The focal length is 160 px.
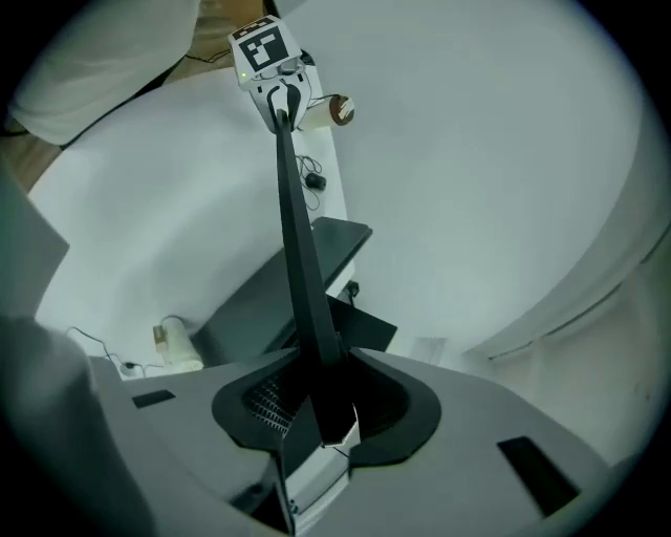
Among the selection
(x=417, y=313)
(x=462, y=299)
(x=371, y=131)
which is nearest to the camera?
(x=371, y=131)

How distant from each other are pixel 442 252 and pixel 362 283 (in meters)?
1.20

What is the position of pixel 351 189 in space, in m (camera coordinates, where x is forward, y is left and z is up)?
(1.318, -0.162, 0.700)

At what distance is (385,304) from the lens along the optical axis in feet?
7.82

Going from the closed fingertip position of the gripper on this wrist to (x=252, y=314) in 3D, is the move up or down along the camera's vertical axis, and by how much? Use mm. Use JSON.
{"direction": "down", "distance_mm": 71}

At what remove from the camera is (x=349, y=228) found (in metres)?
0.57

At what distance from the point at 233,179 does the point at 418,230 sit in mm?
1378

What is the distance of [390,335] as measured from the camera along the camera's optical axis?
0.40 m

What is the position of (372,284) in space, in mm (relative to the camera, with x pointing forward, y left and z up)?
(2167, -547, -232)

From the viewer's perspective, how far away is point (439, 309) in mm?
1866

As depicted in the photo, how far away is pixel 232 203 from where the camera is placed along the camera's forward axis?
15.00 inches

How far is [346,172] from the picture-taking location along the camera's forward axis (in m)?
1.22

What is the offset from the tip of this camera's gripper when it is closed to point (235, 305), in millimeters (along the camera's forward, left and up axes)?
(321, 288, -60)

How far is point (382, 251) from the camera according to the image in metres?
1.67

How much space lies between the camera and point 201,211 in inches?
12.63

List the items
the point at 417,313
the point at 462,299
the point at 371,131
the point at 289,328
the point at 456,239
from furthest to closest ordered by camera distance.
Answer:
the point at 417,313, the point at 462,299, the point at 456,239, the point at 371,131, the point at 289,328

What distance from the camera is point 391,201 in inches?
47.96

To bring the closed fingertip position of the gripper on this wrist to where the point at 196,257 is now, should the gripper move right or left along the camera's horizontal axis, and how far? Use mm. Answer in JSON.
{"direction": "left", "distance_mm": 355}

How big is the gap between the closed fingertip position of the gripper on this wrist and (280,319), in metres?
0.29

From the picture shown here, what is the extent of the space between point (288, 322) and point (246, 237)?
292mm

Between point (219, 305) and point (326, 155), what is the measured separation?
71.0 cm

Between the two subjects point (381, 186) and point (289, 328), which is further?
point (381, 186)

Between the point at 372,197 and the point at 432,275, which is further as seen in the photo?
the point at 432,275

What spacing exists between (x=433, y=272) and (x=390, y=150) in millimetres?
1234

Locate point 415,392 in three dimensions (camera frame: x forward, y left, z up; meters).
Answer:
(0.051, -0.034, -0.051)

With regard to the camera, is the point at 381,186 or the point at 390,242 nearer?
the point at 381,186

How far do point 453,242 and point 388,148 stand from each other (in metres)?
0.93
